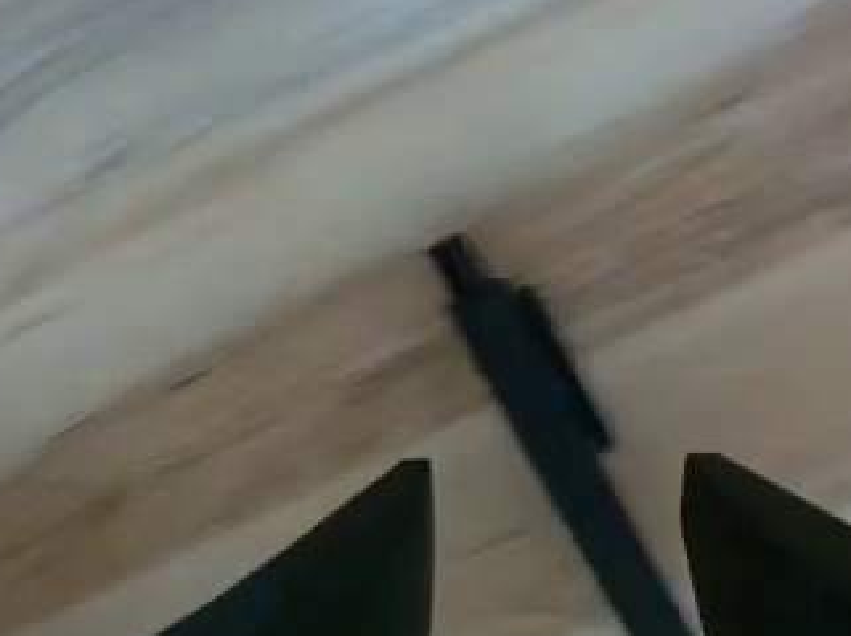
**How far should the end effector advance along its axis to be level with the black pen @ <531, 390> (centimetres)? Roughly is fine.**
3

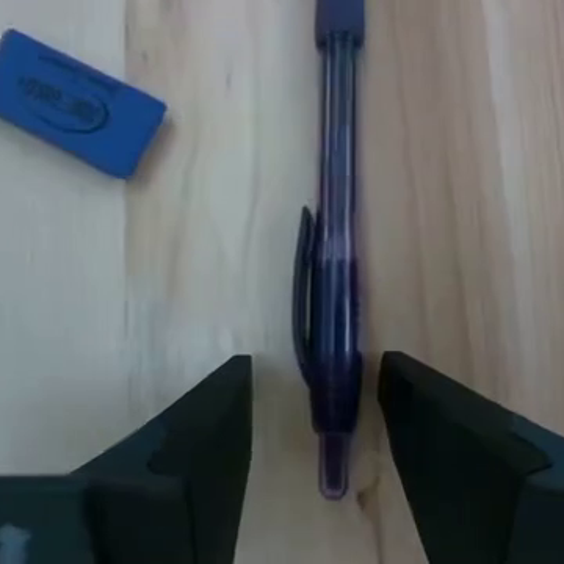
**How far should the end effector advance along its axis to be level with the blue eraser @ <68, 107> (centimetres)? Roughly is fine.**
3

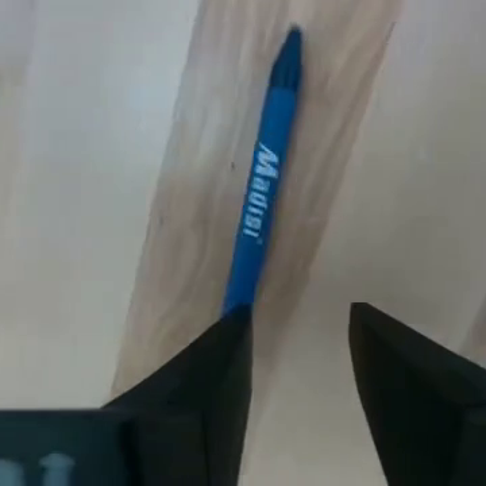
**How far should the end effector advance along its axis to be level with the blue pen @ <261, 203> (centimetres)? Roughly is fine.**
1

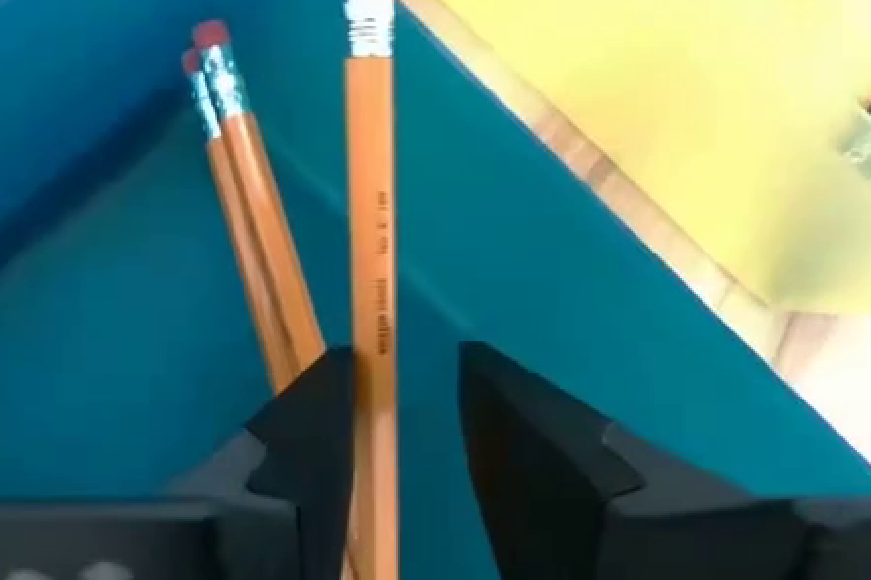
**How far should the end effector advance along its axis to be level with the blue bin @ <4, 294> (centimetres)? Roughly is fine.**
3

